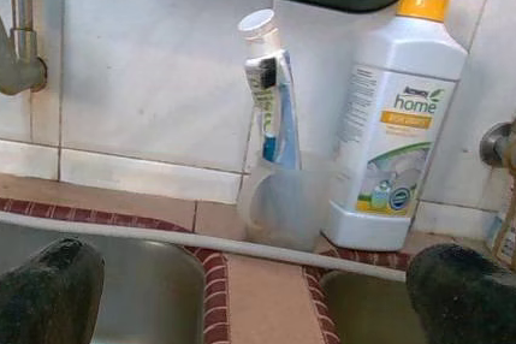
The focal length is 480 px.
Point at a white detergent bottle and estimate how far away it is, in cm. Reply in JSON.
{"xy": [409, 61], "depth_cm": 39.3}
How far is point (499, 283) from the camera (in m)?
0.08
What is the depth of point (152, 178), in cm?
51.8
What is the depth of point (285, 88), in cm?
36.4
